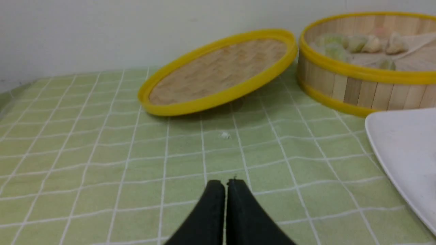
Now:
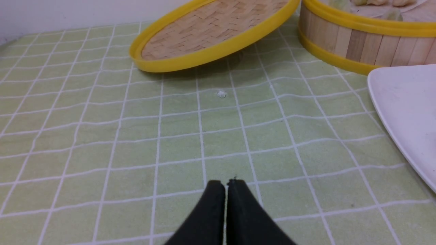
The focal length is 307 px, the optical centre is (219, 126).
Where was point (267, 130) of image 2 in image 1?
[269, 171]
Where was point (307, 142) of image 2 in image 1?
[309, 183]
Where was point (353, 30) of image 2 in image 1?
[348, 77]
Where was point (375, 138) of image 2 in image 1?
[375, 180]
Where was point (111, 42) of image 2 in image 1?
[120, 85]
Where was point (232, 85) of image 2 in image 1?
[235, 127]
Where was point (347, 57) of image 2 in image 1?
[345, 101]
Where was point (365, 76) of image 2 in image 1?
[363, 119]
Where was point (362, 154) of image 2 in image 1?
[363, 196]
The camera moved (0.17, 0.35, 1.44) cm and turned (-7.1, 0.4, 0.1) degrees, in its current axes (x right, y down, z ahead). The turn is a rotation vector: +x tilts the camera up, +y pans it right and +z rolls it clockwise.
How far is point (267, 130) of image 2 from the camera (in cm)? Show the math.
In image 1: (269, 171)
Lens distortion: small
Corrected for the turn = (269, 171) rotated by (7.1, -0.4, -0.1) degrees = (266, 133)
Disparity in y = 133 - 130 = 3 px, too small to triangulate
Depth ≈ 33.8 cm
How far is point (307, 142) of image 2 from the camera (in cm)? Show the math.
In image 1: (309, 183)
Lens distortion: small
Corrected for the turn = (309, 183) rotated by (7.1, -0.4, -0.1) degrees = (305, 144)
Disparity in x = 305 - 307 = -2 px, too small to triangulate
Depth ≈ 32.0 cm
